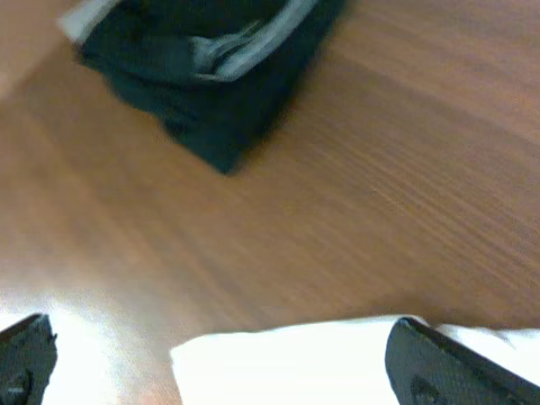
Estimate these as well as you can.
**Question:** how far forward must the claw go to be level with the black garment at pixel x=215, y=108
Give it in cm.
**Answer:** 29.4 centimeters.

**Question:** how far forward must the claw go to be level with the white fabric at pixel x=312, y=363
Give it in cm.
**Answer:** 11.7 centimeters.

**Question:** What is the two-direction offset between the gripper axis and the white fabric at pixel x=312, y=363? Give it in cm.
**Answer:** It's 6.5 centimeters right and 14.3 centimeters down.

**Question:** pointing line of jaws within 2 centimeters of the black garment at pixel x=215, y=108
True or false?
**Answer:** true

